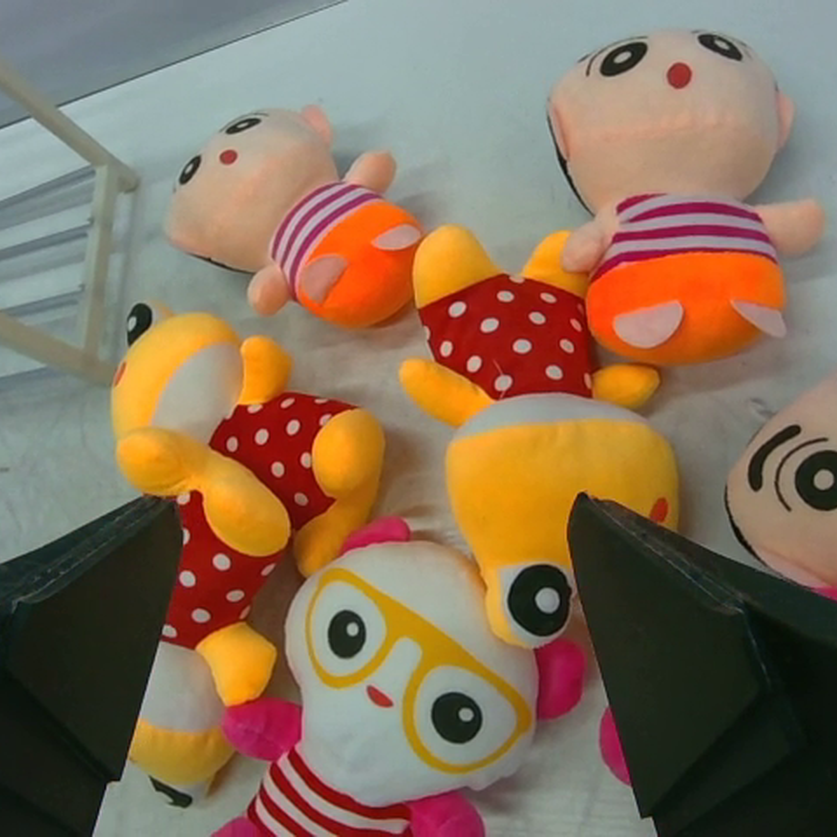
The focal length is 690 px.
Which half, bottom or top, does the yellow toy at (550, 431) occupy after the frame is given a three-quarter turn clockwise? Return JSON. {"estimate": "top"}
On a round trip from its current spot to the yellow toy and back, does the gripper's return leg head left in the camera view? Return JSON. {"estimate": "yes"}
